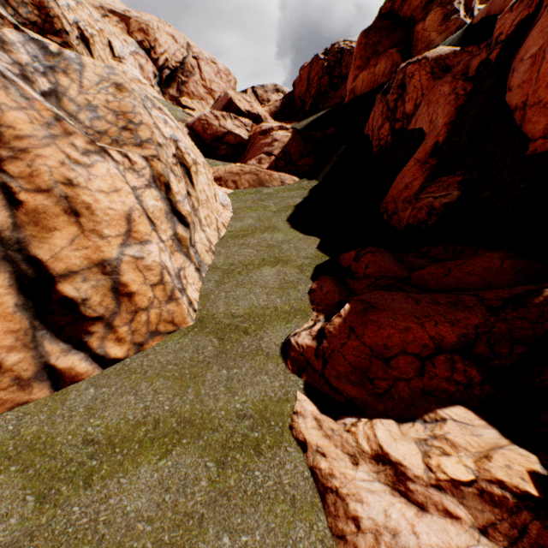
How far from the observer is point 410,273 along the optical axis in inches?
341

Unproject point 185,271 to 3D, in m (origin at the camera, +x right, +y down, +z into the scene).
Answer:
(-2.88, -0.10, 8.89)

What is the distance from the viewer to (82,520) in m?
4.39

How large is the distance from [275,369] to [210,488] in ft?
8.67

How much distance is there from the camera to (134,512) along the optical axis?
445 centimetres

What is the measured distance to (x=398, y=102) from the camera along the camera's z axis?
14406 mm

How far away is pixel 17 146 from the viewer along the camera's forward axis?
6121 millimetres

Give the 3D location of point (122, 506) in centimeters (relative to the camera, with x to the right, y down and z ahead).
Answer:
(-251, 384, 452)

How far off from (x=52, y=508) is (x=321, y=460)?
14.9ft

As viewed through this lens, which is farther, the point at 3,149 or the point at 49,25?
the point at 49,25

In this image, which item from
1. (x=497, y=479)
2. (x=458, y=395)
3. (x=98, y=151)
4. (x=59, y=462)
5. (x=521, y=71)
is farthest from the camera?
(x=521, y=71)

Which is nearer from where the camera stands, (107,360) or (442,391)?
(442,391)

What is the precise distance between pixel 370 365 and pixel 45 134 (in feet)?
30.6

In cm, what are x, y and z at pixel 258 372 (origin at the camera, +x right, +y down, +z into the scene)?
(-38, 237, 663)

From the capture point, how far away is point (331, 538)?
165 inches

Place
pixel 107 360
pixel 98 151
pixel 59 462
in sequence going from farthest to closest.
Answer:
pixel 98 151 → pixel 107 360 → pixel 59 462

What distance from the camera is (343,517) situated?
14.1ft

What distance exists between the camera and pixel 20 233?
19.6ft

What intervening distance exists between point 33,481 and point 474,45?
20783mm

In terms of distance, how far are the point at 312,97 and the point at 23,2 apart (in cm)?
3924

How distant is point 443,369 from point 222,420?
493 cm

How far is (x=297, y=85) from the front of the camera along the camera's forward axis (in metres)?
49.5

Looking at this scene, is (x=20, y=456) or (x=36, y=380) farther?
(x=36, y=380)
